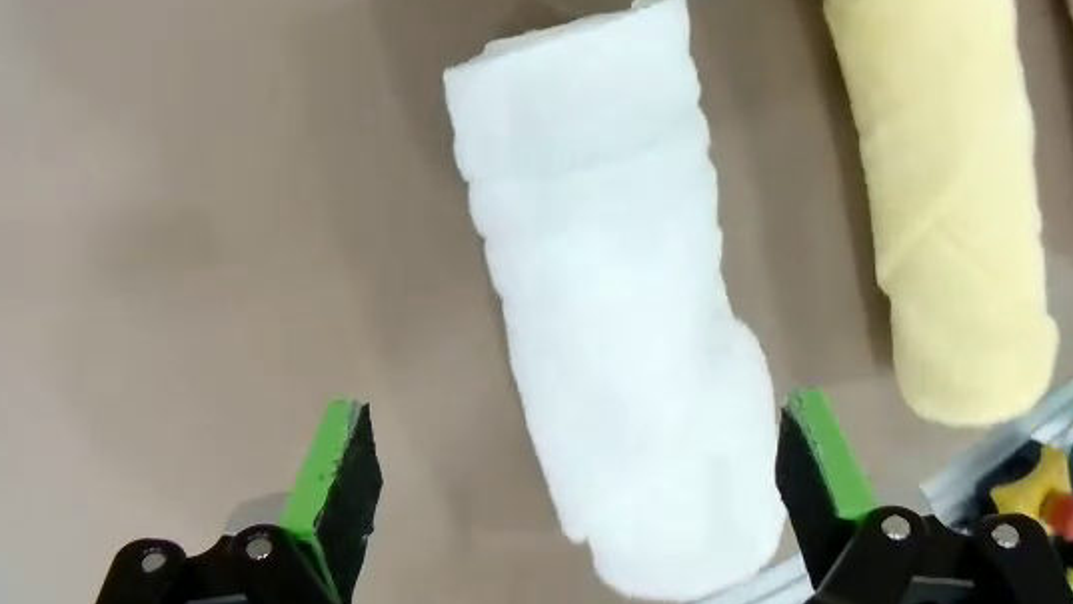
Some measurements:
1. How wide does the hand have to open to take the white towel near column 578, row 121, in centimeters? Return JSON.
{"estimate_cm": 7.2}
